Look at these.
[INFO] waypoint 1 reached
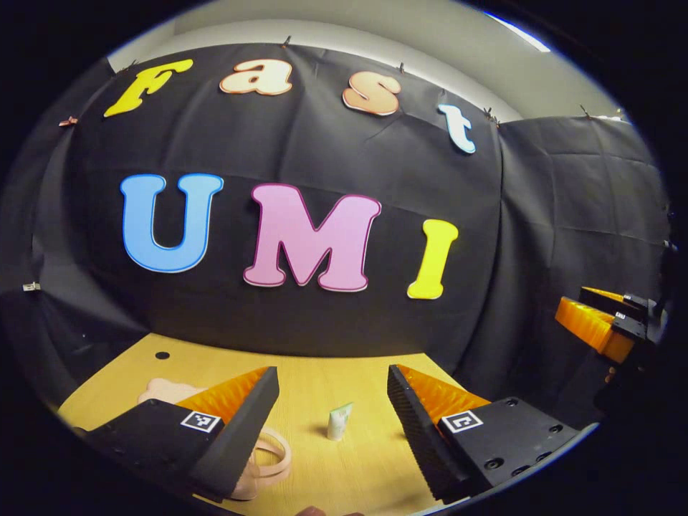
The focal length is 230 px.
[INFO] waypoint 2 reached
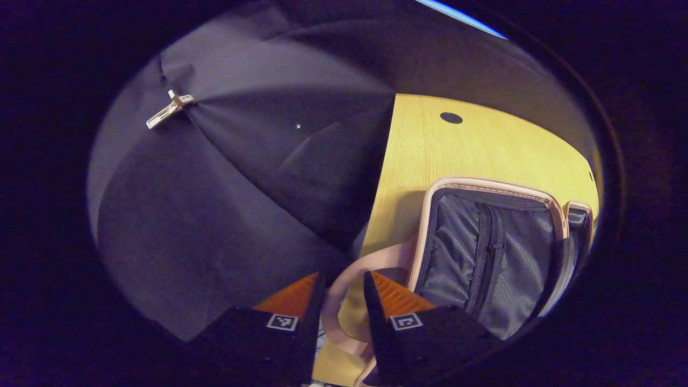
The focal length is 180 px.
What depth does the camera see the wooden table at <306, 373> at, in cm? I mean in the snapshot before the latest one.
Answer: Approx. 61.8 centimeters.
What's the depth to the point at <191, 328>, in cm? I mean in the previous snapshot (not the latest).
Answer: Approx. 59.5 centimeters.
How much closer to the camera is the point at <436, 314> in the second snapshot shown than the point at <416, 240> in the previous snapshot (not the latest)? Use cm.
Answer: 68.7 centimeters.
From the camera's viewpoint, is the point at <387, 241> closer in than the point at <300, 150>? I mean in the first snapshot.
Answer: No.
